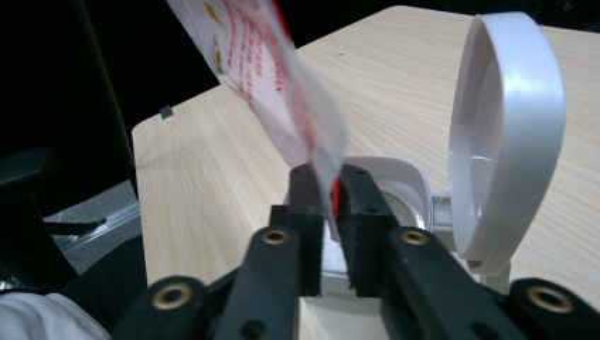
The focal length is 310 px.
Which has more distance from the camera: the spot at (x=37, y=272) or the spot at (x=249, y=176)? Answer: the spot at (x=37, y=272)
depth check: the spot at (x=453, y=24) beyond the spot at (x=520, y=210)? (yes/no) Answer: yes
How far back from the spot at (x=304, y=194) is the spot at (x=205, y=133) along the optical axis? Report lengths in inches. Answer: 14.7 inches
need distance the spot at (x=453, y=24) to the spot at (x=520, y=210)
Report lengths in inches. Answer: 21.3 inches
